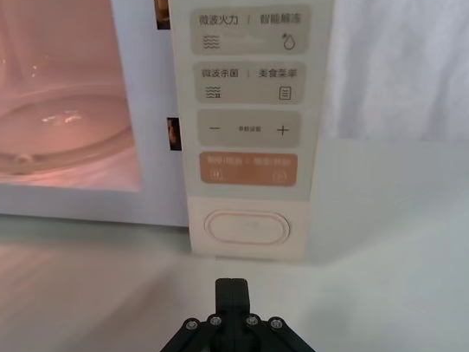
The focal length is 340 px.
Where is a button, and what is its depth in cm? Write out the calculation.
Location: (230, 227)
Endpoints: (205, 225), (289, 230)
Apparent size = √((289 - 205)² + (230 - 225)²) = 84 px
True size ≈ 5.7 cm
Depth = focal length × true size / apparent size = 340 × 5.7 / 84 = 23.1 cm
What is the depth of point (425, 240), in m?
0.278
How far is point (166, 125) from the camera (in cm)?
20.8
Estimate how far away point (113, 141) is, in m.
0.334
